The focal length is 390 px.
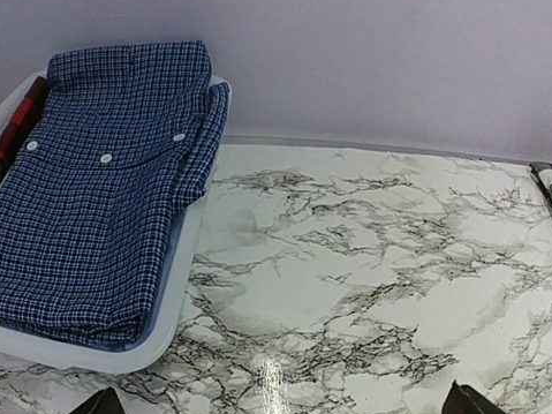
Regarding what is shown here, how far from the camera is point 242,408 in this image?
294 millimetres

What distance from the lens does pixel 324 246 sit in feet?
1.387

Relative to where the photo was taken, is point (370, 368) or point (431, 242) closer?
point (370, 368)

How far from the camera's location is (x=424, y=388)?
1.052ft

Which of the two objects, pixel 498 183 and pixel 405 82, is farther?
pixel 498 183

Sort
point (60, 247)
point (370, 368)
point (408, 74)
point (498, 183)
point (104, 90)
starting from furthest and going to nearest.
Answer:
1. point (498, 183)
2. point (408, 74)
3. point (104, 90)
4. point (370, 368)
5. point (60, 247)

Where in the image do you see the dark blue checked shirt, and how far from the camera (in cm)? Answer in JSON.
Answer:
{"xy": [93, 195], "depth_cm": 34.4}

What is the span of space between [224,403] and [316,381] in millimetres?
83

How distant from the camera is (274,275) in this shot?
39.0cm

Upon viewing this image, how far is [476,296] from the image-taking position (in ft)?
1.308

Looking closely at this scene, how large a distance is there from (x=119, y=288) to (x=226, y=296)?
12.5cm

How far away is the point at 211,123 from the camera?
0.336 meters

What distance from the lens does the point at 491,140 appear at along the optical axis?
592mm

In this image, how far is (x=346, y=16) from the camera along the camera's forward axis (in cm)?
42.8

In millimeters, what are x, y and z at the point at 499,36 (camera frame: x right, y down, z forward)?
(311, -240, 446)

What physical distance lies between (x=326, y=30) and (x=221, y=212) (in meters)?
0.254

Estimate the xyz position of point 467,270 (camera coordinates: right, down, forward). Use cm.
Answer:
(23.0, 7.5, 42.5)

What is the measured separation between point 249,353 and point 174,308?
118 millimetres
